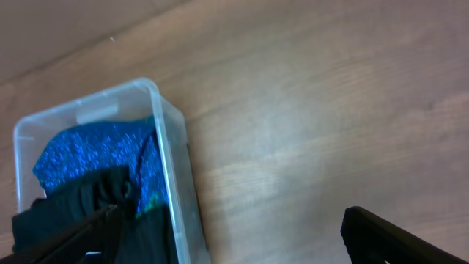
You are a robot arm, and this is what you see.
To bring the tool in line with the container at (130,101), nudge it left.
The forward offset of the container at (130,101) from the gripper's fingertips along the tool axis is 12.7 in.
The left/right gap between the gripper fingers and the glittery blue cloth at (101,145) measures 8.4 in to the left.
